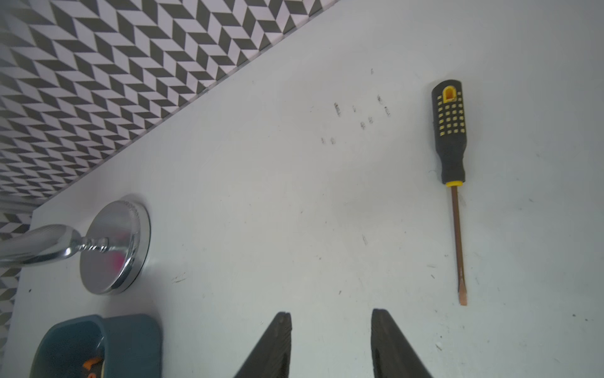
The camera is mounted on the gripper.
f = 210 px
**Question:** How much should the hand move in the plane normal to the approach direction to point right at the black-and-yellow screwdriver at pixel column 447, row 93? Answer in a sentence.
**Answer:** In the gripper frame, pointing the fingers straight at the black-and-yellow screwdriver at pixel column 447, row 93 calls for a shift of 117 mm to the right and 81 mm up.

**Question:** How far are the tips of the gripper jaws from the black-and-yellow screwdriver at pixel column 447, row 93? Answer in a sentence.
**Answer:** Measured at the fingertips, my distance to the black-and-yellow screwdriver at pixel column 447, row 93 is 213 mm.

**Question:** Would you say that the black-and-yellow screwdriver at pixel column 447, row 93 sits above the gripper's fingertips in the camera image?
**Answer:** Yes.

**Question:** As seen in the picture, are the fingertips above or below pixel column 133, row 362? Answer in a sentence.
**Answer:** In the picture, the fingertips are above pixel column 133, row 362.

